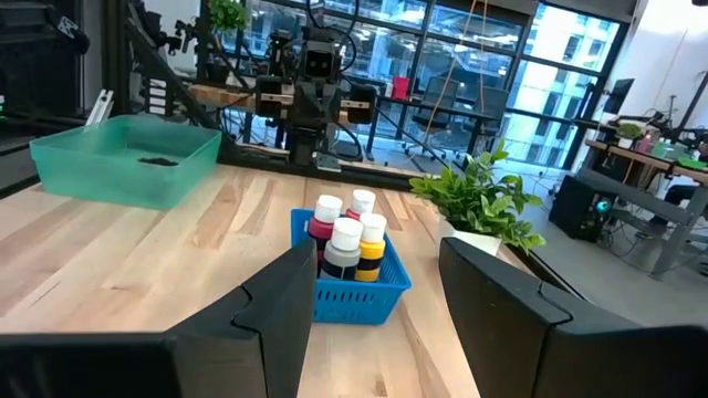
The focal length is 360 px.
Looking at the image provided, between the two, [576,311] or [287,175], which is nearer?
[576,311]

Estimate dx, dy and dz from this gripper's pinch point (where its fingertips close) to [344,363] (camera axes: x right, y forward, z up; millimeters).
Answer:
(-18, 203, -124)

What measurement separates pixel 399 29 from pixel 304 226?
3.880 metres

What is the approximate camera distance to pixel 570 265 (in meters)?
2.588

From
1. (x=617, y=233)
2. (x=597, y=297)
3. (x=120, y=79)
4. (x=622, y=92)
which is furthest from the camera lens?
(x=622, y=92)

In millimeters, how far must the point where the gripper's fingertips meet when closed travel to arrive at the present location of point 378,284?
229

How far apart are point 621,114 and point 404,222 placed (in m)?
4.048

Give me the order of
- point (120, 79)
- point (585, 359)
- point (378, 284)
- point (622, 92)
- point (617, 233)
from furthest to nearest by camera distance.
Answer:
point (622, 92) → point (617, 233) → point (120, 79) → point (378, 284) → point (585, 359)

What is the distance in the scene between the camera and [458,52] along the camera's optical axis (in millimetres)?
3890

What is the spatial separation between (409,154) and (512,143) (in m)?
1.208

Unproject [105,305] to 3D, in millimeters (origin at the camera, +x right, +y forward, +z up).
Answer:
(-219, 318, -96)

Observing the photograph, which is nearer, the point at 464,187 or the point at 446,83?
the point at 464,187

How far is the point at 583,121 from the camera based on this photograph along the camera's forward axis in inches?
145.51

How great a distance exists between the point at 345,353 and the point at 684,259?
3680mm

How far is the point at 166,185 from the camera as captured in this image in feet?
1.583

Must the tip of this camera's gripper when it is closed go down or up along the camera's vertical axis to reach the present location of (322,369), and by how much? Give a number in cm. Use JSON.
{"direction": "down", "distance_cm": 12.5}

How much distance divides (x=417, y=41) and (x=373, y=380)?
404.4cm

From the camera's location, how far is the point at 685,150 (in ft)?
9.514

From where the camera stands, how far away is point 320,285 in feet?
1.058

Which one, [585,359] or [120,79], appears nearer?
[585,359]

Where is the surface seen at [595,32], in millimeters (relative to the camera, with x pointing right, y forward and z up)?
(2592, 3834, 1762)

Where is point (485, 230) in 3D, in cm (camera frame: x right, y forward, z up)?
(16.3, 44.9, -4.1)

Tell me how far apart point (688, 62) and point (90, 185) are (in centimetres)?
457.0

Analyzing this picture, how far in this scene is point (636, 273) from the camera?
105.59 inches

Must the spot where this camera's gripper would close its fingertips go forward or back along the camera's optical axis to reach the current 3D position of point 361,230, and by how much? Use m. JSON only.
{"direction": "forward", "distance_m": 0.224}

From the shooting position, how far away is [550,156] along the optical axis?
13.914 ft

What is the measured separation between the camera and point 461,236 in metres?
0.455
